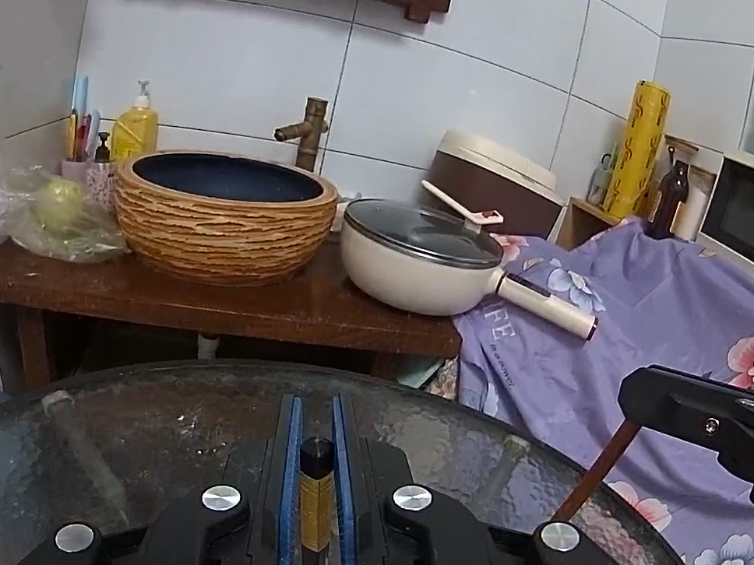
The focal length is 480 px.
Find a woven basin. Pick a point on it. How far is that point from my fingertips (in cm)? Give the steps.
Where the fingertips would meet: at (319, 407), depth ≈ 13.1 cm
Woven basin: at (205, 217), depth ≈ 64.6 cm
Ahead = object depth − fingertip depth = 64.6 − 13.1 = 51.5 cm
Right of the fingertips ≈ -15.9 cm
Down from the fingertips ≈ -12.5 cm
Total distance = √(ahead² + right² + down²) = √(51.5² + (-15.9)² + (-12.5)²) = 55.3 cm
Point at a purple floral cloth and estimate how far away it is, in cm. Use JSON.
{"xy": [672, 304], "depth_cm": 77.3}
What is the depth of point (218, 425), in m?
0.462
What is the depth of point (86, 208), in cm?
72.3
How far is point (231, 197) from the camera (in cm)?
94.8
